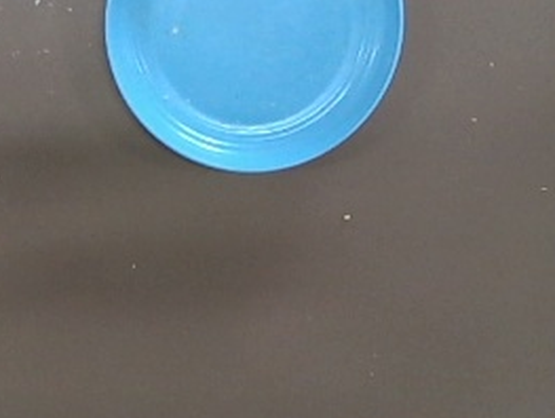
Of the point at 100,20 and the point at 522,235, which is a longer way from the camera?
point at 522,235
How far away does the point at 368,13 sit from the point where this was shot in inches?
22.0
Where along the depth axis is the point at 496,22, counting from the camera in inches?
23.2
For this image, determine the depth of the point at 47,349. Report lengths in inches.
24.1
